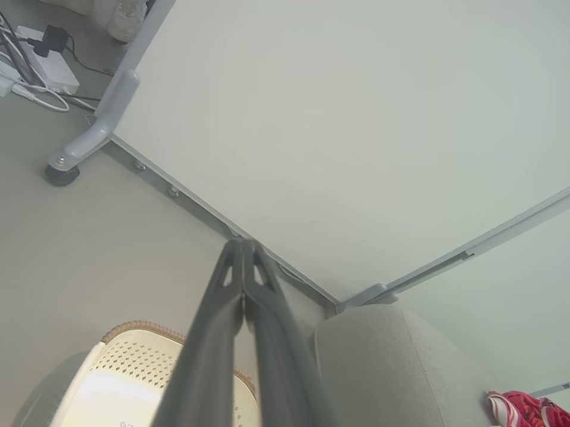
### Depth estimate for the spot at pixel (108, 188), please. Measure in inches.
23.8 in

### camera to the spot at pixel (94, 22) distance pls
Measure in inches.
39.2 in

### So how far away from us is the spot at pixel (333, 207) in this picture, in inches?
30.3 in

### Measure the straight-line distance from the spot at pixel (108, 188) to the spot at pixel (94, 22). Measure in inches.
33.9 in

### Could you estimate how far the spot at pixel (123, 189) is from the camera, in inches?
25.1 in

### Give me the range from the camera to the spot at pixel (433, 405). Measure in inches.
19.2 in

### Please tell me the depth of the spot at pixel (63, 165) as seen from the camera. Measure in inches.
19.2 in

